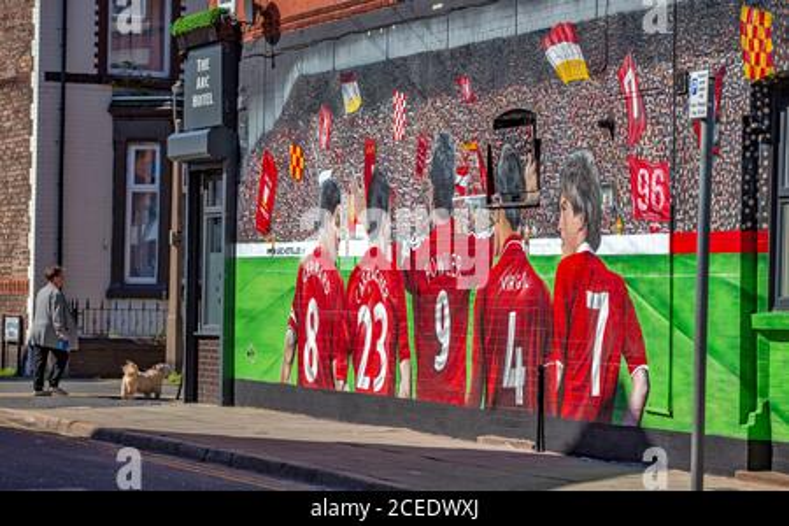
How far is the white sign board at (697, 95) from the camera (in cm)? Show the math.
Opposite edges: (699, 70), (697, 119)
Actual span ≈ 32.5 cm
Span in pixels = √((699 − 697)² + (119 − 70)²) = 49 px
Focal length ≈ 1890 px
Depth = focal length × actual span ÷ span in pixels = 1890 × 32.5 ÷ 49 = 1253.6 cm
